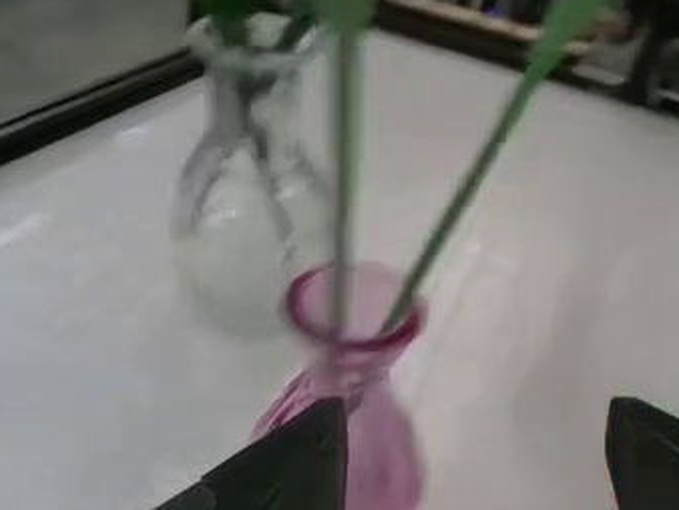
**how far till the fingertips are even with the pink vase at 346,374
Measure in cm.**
5.8

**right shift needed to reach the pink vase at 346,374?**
no

